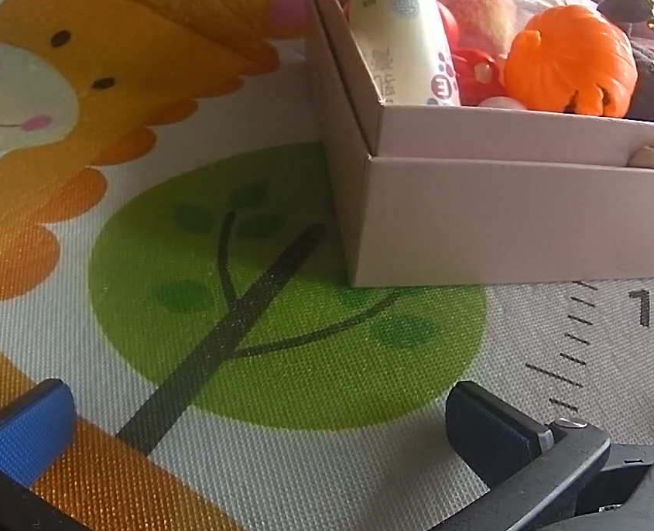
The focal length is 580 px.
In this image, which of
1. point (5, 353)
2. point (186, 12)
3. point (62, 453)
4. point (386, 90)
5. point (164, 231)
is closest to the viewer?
point (62, 453)

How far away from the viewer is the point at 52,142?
262mm

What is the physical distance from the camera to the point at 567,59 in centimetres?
17.5

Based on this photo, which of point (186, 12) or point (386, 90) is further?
point (186, 12)

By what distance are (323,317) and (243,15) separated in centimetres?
22.5

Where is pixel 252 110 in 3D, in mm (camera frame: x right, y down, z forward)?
(-38, -81, 294)

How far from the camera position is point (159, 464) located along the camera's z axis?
15.0 cm

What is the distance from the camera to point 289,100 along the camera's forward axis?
304 millimetres

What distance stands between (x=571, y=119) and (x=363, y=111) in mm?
62

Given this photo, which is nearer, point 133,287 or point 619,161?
point 619,161

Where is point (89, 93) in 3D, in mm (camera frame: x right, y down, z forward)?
(-135, -99, 302)

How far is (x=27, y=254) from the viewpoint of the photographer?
199mm

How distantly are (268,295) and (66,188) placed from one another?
0.348ft

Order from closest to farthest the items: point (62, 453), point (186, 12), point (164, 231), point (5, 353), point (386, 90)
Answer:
point (62, 453)
point (5, 353)
point (386, 90)
point (164, 231)
point (186, 12)

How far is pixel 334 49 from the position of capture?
20.9 cm

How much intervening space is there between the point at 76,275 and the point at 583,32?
7.84 inches

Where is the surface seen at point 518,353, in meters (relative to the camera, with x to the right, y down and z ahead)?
(0.068, 0.031, 0.196)

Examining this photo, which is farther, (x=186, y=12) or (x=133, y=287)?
(x=186, y=12)

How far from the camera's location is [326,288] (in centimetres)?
20.8

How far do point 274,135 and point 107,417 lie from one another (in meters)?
0.166

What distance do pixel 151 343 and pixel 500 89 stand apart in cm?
15.6

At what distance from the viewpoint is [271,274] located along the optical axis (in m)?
0.210

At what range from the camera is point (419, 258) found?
191 mm
